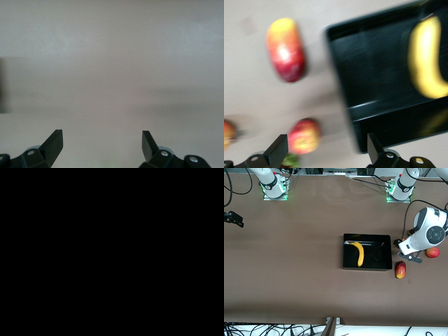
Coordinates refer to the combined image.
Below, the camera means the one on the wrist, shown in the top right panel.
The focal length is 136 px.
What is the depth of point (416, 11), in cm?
27.4
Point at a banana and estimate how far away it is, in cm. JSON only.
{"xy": [426, 63], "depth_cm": 28.5}
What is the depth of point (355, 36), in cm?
28.4
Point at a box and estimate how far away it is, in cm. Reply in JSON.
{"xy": [378, 112], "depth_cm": 34.7}
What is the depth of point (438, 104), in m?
0.332
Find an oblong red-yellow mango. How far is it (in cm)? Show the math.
Location: (285, 49)
Opposite edges: (278, 19), (293, 82)
Apparent span = sqrt((293 - 278)**2 + (82 - 19)**2) = 65 px
Actual span ~ 11.4 cm
Depth = focal length * actual span / apparent span = 136 * 11.4 / 65 = 23.9 cm
